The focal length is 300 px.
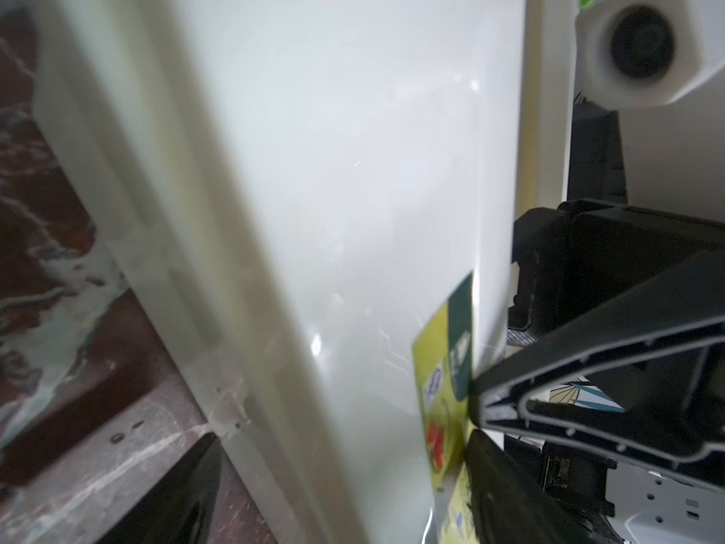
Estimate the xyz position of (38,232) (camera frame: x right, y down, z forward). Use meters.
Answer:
(-0.084, -0.010, 0.072)

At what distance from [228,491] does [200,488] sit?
6.0cm

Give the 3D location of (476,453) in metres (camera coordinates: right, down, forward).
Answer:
(0.031, 0.047, 0.087)

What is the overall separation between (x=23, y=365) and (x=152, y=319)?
0.030 meters

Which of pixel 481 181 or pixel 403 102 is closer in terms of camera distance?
pixel 403 102

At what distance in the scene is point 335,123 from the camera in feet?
0.134

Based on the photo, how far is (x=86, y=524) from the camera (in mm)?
87

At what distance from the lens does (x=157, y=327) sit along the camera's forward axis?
9.5cm

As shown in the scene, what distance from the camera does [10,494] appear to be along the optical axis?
0.073 metres

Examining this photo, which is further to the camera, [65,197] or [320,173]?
[65,197]

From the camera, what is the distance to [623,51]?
0.087m

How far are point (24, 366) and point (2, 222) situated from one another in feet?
0.114

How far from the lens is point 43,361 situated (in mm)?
75

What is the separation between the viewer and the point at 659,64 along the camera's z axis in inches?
3.23

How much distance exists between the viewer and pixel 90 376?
84mm

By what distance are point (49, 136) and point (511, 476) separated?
0.452 ft

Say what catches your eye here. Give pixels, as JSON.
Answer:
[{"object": "label", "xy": [442, 357]}]

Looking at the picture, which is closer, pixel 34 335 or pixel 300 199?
pixel 300 199
